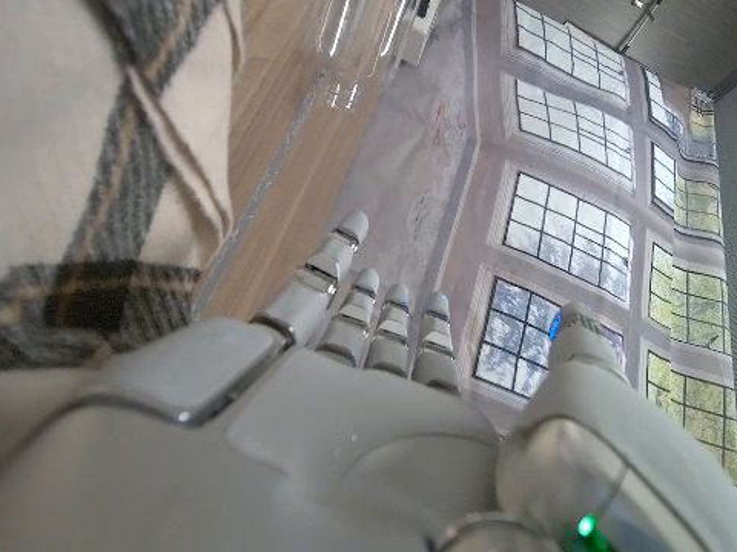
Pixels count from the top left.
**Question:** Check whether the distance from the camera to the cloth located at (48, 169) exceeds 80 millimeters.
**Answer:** Yes

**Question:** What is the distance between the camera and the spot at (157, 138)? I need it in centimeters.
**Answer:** 14.4 centimeters

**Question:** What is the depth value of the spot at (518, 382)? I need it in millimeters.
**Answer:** 512 millimeters

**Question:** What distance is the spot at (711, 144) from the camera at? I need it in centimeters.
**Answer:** 77.8 centimeters

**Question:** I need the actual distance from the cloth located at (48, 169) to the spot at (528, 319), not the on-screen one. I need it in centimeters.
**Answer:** 57.6 centimeters

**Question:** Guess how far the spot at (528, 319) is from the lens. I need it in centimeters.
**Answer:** 54.7 centimeters

